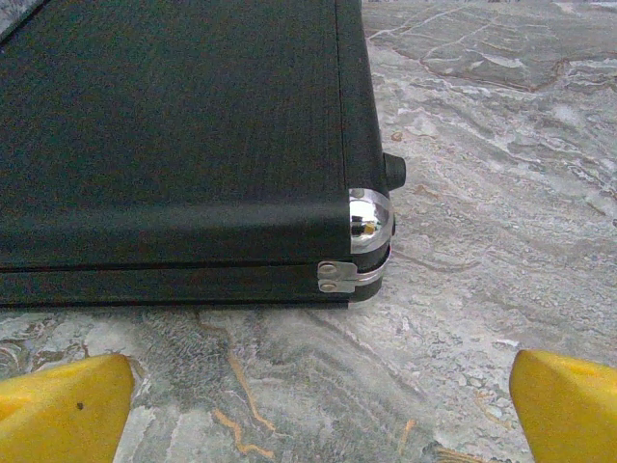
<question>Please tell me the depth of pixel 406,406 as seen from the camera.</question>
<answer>14.2 cm.</answer>
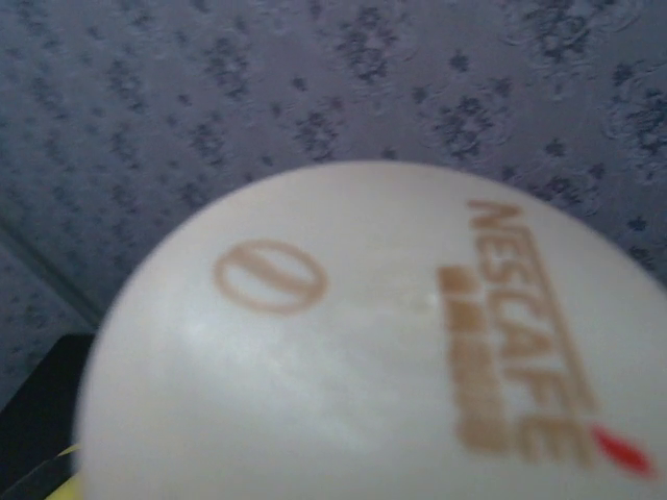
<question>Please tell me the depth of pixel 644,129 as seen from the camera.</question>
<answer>24.4 cm.</answer>
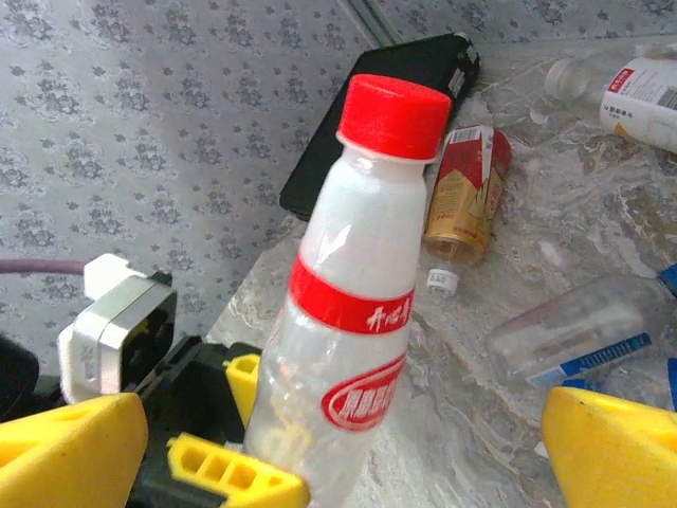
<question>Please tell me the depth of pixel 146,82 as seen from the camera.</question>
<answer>57.6 cm.</answer>
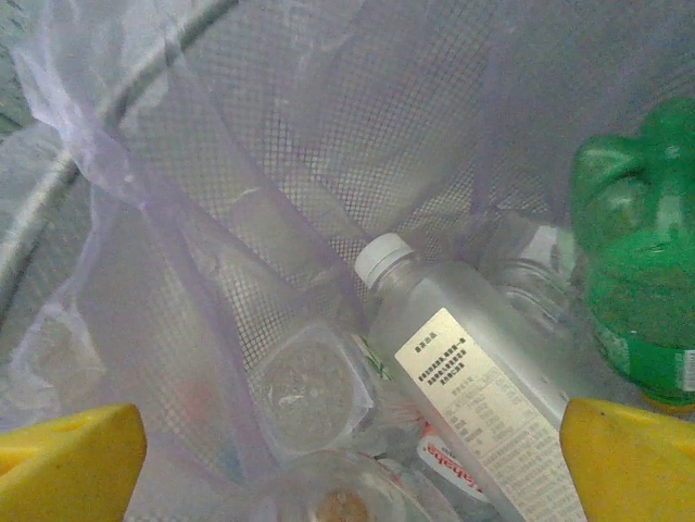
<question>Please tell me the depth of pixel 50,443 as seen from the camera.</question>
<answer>7.2 cm.</answer>
